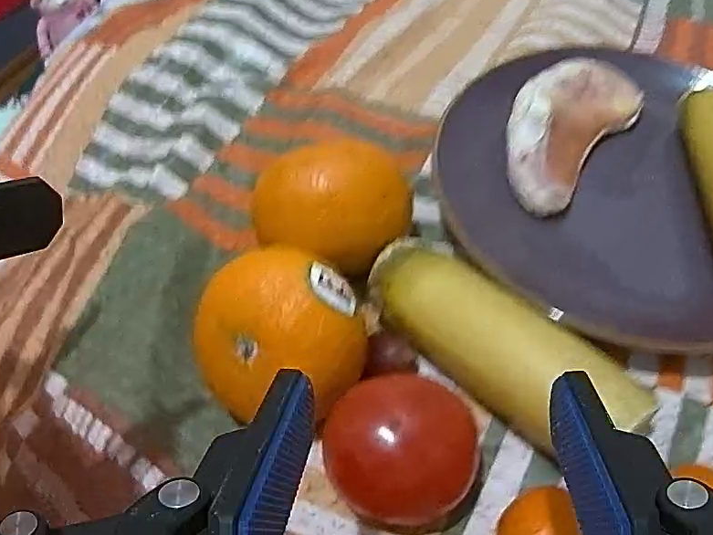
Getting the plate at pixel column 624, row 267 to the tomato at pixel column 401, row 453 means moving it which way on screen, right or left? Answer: left
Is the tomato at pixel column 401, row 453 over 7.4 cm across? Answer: No
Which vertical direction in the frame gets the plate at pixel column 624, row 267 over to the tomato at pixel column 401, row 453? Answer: down
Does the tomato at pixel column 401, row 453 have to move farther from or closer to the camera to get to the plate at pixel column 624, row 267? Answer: farther
